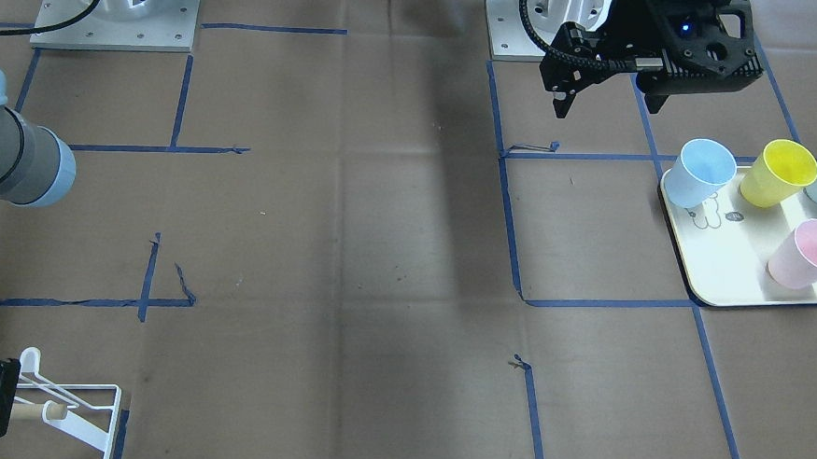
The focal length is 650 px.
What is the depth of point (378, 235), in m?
0.904
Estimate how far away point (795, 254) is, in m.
0.839
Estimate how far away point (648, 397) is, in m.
0.810
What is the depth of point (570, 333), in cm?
84.8
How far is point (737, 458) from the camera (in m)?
0.778
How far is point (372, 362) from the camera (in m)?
0.817
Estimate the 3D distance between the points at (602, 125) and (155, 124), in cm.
69.2
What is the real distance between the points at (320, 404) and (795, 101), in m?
0.900
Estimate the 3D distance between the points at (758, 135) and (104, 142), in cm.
100.6
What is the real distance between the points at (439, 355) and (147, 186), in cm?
47.9
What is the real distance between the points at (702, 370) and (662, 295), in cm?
10.7
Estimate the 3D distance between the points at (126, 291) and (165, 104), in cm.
30.8
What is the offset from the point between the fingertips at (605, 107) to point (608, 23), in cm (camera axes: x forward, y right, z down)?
-9.8, -3.0, -5.3
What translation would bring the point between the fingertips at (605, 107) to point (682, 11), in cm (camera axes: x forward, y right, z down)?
-15.8, 0.3, -4.5
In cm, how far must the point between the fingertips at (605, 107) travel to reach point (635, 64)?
17.9
